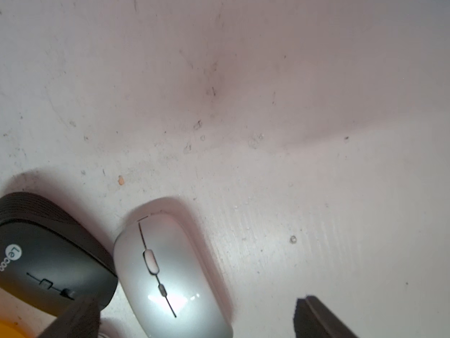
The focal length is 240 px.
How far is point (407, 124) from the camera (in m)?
0.16
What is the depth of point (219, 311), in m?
0.17
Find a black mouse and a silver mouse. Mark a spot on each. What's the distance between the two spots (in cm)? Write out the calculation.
Black mouse: pixel (39, 255), depth: about 15.3 cm
Silver mouse: pixel (161, 276), depth: about 16.3 cm
Difference in the image plane: about 7.8 cm
Depth difference = 16.3 - 15.3 = 1.0 cm
Distance = sqrt(difference in the image plane^2 + depth difference^2) = sqrt(7.8^2 + 1.0^2) = 7.9 cm
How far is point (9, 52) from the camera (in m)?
0.15
